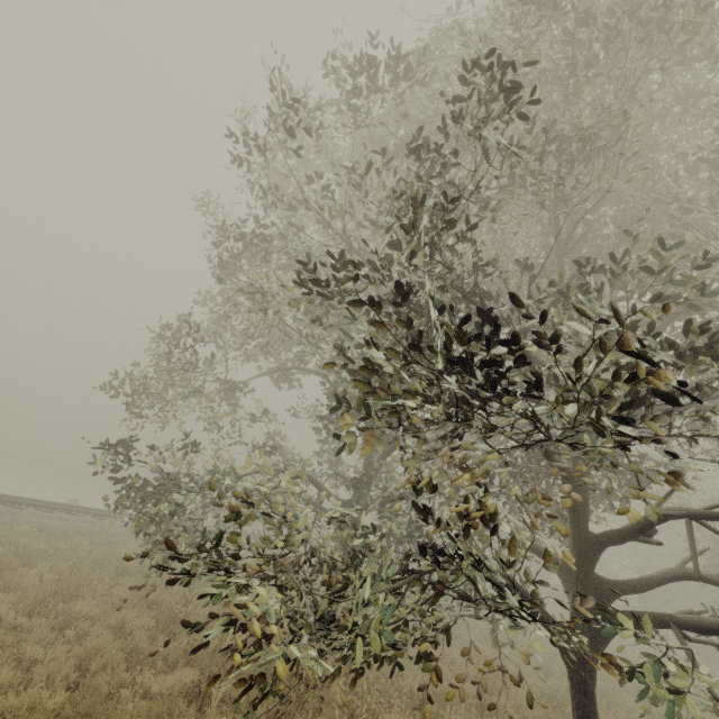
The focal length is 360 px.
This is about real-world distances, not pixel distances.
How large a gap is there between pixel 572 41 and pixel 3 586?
47.5ft

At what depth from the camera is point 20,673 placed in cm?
481

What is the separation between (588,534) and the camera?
18.5 feet

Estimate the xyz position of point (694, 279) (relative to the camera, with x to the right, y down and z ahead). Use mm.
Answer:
(3786, -907, 4059)

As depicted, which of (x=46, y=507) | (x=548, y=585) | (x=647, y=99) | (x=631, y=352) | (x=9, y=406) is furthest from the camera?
(x=9, y=406)

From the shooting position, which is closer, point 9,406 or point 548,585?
point 548,585

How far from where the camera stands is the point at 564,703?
1002cm

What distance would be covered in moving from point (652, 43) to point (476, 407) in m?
6.69

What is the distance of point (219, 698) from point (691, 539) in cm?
662

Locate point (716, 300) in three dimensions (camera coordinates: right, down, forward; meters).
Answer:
(5.67, -0.94, 5.71)

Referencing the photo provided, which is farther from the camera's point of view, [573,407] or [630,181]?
[630,181]

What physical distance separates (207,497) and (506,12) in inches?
475

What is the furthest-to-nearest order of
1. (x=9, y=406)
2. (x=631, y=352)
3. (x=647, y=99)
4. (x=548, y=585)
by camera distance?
(x=9, y=406), (x=647, y=99), (x=548, y=585), (x=631, y=352)

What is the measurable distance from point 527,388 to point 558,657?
18.8 meters

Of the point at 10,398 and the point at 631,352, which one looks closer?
the point at 631,352

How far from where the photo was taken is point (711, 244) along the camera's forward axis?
6.54 meters

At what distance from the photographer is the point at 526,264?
5.51m

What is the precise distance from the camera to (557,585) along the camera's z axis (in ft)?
108

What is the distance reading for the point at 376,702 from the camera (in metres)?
6.15

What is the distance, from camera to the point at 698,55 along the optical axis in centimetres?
729

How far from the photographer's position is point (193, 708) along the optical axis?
531cm
